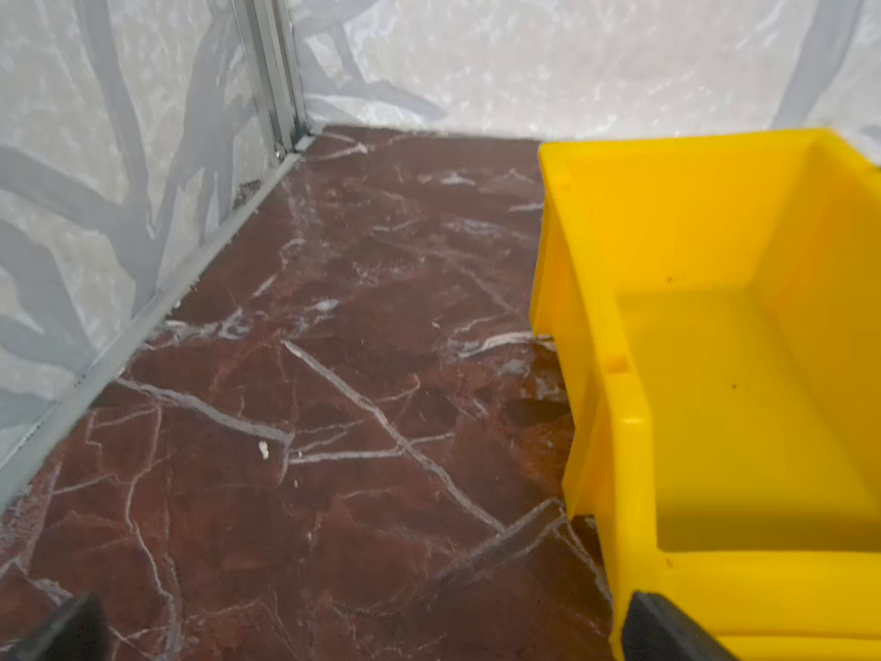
Question: how much do we shift the wrist sideways to center the fingers on the yellow bin at (854, 453)
Measure in centimetres. Answer in JSON. Positive means right.
Answer: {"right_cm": 19.3}

Question: gripper pushed 20 cm where it points... still short of the yellow bin at (854, 453)? Answer in JSON.
Answer: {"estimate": false}

